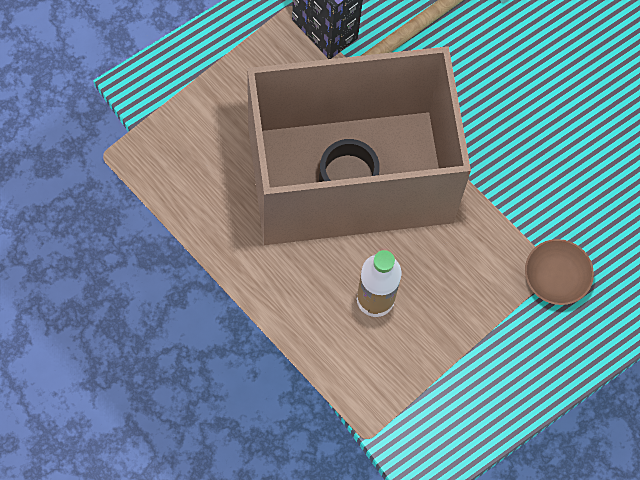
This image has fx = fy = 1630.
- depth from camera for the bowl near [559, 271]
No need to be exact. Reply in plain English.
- Looks like 252 centimetres.
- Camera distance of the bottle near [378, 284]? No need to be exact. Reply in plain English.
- The bottle near [378, 284] sits about 236 centimetres away.
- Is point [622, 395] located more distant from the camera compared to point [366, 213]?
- Yes.
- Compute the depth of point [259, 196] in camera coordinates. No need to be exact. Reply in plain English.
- I'd say 247 centimetres.
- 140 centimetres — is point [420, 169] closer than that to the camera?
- No.
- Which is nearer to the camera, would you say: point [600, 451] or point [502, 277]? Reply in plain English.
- Point [502, 277] sits closer.
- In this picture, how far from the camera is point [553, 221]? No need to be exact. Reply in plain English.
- Around 256 centimetres.
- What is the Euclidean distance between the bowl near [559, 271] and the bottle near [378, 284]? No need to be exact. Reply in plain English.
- I get 33 centimetres.
